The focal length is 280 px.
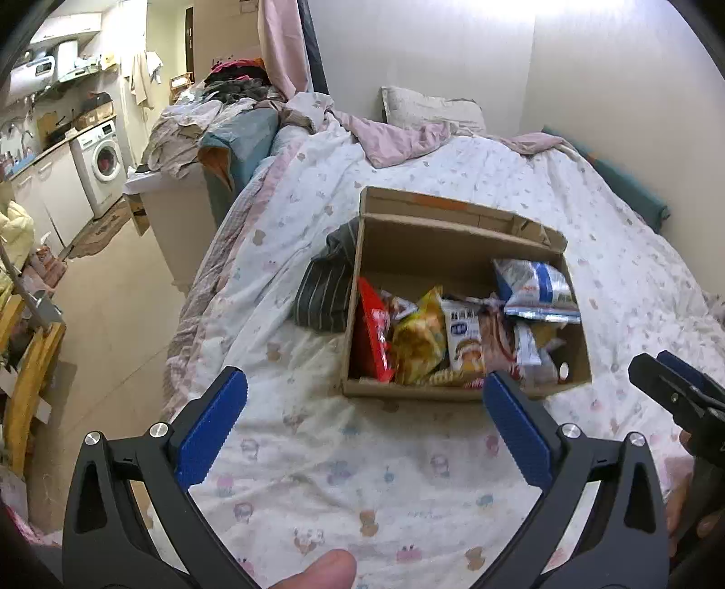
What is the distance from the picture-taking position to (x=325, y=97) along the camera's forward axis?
2.702 feet

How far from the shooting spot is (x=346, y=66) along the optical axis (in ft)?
3.839

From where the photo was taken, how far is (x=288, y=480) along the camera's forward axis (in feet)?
0.721

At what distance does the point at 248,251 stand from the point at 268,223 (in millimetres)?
64

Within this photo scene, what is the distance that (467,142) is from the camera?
0.874 metres

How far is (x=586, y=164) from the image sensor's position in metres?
0.833

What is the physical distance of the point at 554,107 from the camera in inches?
42.66

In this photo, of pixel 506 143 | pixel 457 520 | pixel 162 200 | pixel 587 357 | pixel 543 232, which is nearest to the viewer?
pixel 457 520

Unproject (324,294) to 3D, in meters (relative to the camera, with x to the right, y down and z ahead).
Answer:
(-0.051, 0.005, 0.356)

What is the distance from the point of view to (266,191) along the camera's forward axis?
0.456 meters

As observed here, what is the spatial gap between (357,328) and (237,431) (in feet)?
0.576

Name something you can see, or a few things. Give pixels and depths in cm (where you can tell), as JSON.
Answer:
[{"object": "dark striped cloth", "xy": [324, 290], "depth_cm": 35.9}, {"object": "washing machine", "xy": [102, 161]}, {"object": "pillow", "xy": [431, 109], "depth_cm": 128.5}, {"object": "floor", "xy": [109, 308]}, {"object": "patterned bedspread", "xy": [354, 458], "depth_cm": 23.7}, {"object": "open cardboard box", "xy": [410, 245], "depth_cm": 33.5}]

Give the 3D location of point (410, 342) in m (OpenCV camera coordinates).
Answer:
(0.045, 0.050, 0.266)

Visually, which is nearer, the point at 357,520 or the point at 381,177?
the point at 357,520

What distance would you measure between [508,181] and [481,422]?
73.9cm

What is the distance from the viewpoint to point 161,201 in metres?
0.635

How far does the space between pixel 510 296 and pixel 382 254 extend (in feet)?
0.548

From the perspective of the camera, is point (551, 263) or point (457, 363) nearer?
point (457, 363)
